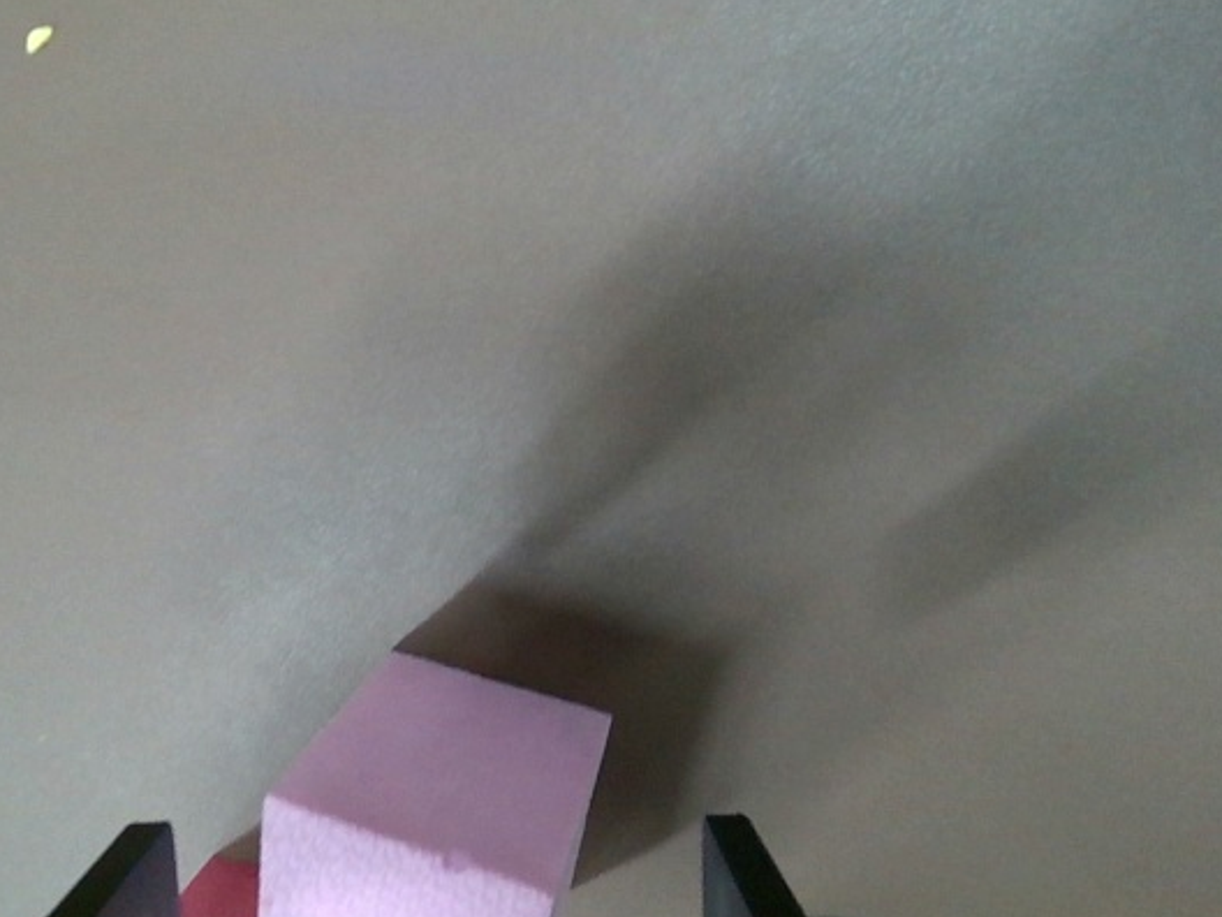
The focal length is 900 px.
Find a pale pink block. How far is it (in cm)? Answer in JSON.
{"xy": [427, 818], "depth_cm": 17.8}
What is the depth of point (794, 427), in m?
0.18
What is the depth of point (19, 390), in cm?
23.6
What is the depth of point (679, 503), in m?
0.20
